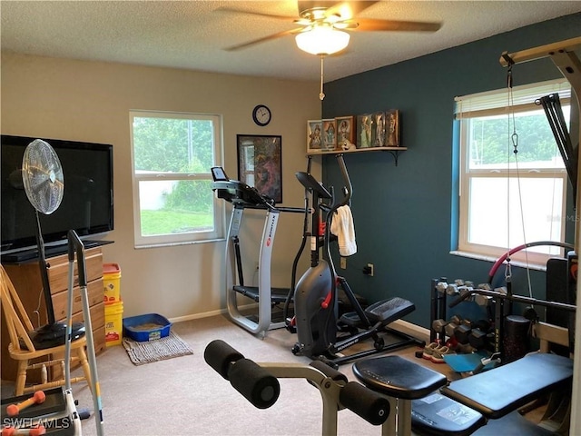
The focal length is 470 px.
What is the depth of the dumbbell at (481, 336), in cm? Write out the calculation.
Opposite edges: (480, 319), (480, 350)
Real span ≈ 21.0 cm
Span in pixels = 350 − 319 = 31 px
Depth = focal length × real span ÷ span in pixels = 470 × 21.0 ÷ 31 = 318.4 cm
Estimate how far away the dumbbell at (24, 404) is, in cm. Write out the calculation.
Opposite edges: (6, 412), (45, 394)
Real span ≈ 20.3 cm
Span in pixels = √((45 − 6)² + (412 − 394)²) = 43 px
Depth = focal length × real span ÷ span in pixels = 470 × 20.3 ÷ 43 = 221.9 cm
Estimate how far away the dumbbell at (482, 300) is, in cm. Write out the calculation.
Opposite edges: (474, 297), (491, 297)
Real span ≈ 11.4 cm
Span in pixels = 491 − 474 = 17 px
Depth = focal length × real span ÷ span in pixels = 470 × 11.4 ÷ 17 = 315.2 cm
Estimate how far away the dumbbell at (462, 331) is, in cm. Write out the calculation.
Opposite edges: (462, 320), (462, 344)
Real span ≈ 16.6 cm
Span in pixels = 344 − 320 = 24 px
Depth = focal length × real span ÷ span in pixels = 470 × 16.6 ÷ 24 = 325.1 cm
